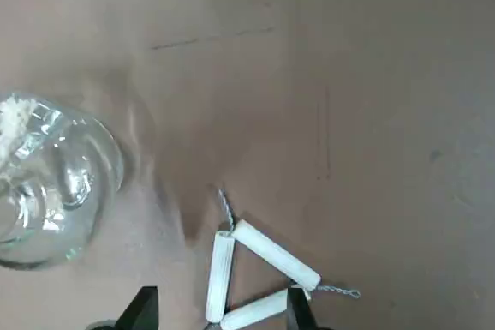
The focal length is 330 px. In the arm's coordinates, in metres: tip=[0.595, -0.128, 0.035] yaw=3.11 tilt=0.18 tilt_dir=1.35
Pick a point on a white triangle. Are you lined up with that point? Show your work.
White triangle: at (275, 255)
Spot straight below the gripper: (229, 265)
Offset right in the picture ≈ 0.026 m
Offset up in the picture ≈ 0.007 m
Picture right, in the arm's axes = (cos(yaw), sin(yaw)) = (cos(3.11), sin(3.11)) = (-1.000, 0.032)
Picture up, in the arm's axes = (-sin(yaw), cos(yaw)) = (-0.032, -1.000)
Move = offset right × picture right + offset up × picture up = 0.026 × (-1.000, 0.032) + 0.007 × (-0.032, -1.000) = (-0.026, -0.006) m
Target = tip + move = (0.595, -0.128) + (-0.026, -0.006) = (0.569, -0.134) m
Length of the move = √((-0.026)² + (-0.006)²) = 0.027 m
Lined up (within 0.02 m)? 0.027 ≥ 0.02, so no
